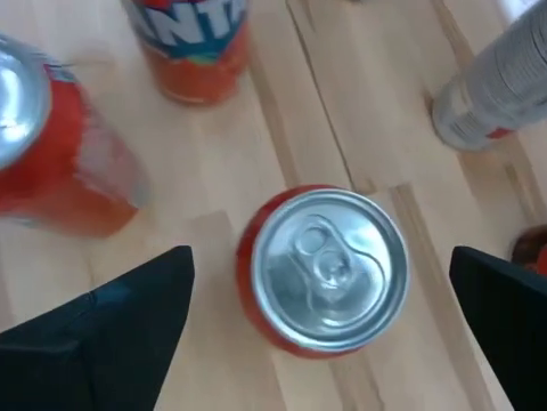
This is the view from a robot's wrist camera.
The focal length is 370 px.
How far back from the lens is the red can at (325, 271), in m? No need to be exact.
0.12
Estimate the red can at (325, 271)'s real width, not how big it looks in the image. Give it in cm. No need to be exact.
6
